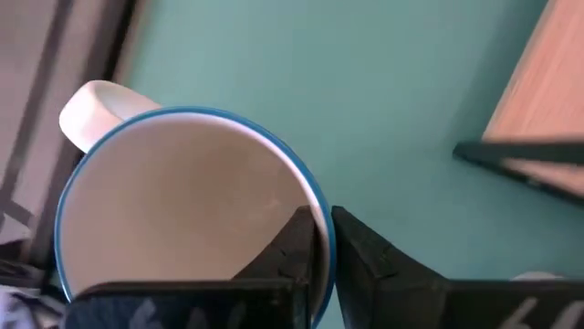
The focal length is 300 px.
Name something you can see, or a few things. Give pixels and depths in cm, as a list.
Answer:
- handle (96, 110): 11.5 cm
- blue-rimmed mug (183, 210): 12.5 cm

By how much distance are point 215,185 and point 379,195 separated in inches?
5.55

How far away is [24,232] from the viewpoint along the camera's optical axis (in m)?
0.29

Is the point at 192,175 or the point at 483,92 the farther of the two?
the point at 483,92

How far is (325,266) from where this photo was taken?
83 mm

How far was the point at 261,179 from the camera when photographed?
12.3 cm

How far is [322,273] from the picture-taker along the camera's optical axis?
8.3cm

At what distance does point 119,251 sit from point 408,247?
19.1 centimetres

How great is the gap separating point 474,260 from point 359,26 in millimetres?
190

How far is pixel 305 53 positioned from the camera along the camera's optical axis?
0.748ft

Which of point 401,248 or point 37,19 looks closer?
point 401,248

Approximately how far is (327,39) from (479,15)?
106 mm

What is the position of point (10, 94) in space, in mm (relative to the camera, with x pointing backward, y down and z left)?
(-289, -72, 281)

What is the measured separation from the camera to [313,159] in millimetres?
235

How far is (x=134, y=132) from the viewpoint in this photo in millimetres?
100

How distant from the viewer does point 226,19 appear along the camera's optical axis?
9.41 inches

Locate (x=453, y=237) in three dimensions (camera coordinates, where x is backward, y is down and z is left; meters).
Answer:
(-0.215, 0.051, -0.116)

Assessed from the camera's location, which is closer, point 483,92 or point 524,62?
point 524,62
